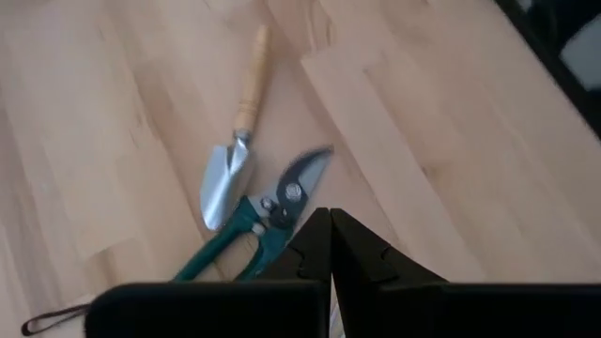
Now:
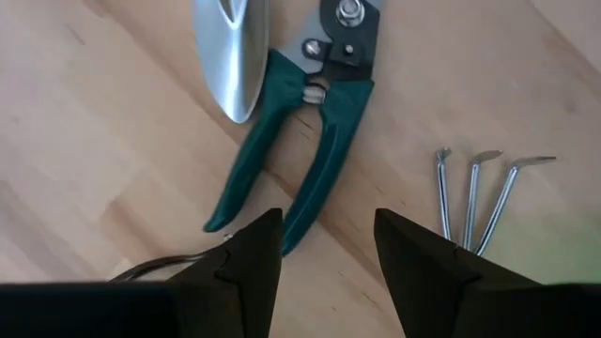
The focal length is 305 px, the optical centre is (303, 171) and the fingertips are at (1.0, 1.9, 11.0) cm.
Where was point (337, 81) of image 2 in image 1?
[273, 226]
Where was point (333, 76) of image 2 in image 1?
[272, 223]
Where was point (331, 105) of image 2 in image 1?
[266, 238]
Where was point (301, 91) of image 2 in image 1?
[252, 224]
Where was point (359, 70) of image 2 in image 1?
[287, 225]
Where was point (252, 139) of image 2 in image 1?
[213, 242]
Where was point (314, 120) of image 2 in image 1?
[254, 242]
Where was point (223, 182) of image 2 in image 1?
[185, 260]
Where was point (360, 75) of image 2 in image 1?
[285, 227]
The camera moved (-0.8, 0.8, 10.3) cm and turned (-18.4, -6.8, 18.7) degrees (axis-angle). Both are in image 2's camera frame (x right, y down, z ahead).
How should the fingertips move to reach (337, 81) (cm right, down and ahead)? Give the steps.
Match in image 1: (273, 226)
Lens distortion: small
Without the rotation = (273, 226) rotated by (18.4, 6.8, -18.7) degrees = (312, 130)
Shift in y = 130 - 81 = 49 px
Pixels from centre = 130 - 171 = -41 px
Depth = (focal length * move down - pixels from centre * move ahead) / shift = (305 * 0.8 - (-41) * 10.3) / 49 = (244 - (-422.3)) / 49 = 666.3 / 49 = 13.6 cm
Right of the camera = (x - centre x) * depth / focal length = (337 - 303) * 13.6 / 305 = 1.5 cm
Down from the camera = (y - centre y) * depth / focal length = (81 - 171) * 13.6 / 305 = -4.0 cm
Offset = (right, down, depth) - fingertips = (1.5, -4.0, 13.6) - (1.0, 1.9, 11.0) = (0.5, -5.9, 2.6) cm
Is that point where the fingertips would close? no
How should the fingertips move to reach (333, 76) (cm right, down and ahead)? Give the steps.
Match in image 1: (272, 223)
Lens distortion: small
Without the rotation = (272, 223) rotated by (18.4, 6.8, -18.7) degrees = (310, 127)
Shift in y = 127 - 76 = 51 px
Pixels from centre = 127 - 171 = -44 px
Depth = (focal length * move down - pixels from centre * move ahead) / shift = (305 * 0.8 - (-44) * 10.3) / 51 = (244 - (-453.2)) / 51 = 697.2 / 51 = 13.7 cm
Right of the camera = (x - centre x) * depth / focal length = (333 - 303) * 13.7 / 305 = 1.3 cm
Down from the camera = (y - centre y) * depth / focal length = (76 - 171) * 13.7 / 305 = -4.3 cm
Offset = (right, down, depth) - fingertips = (1.3, -4.3, 13.7) - (1.0, 1.9, 11.0) = (0.3, -6.2, 2.7) cm
Is that point where the fingertips would close? no
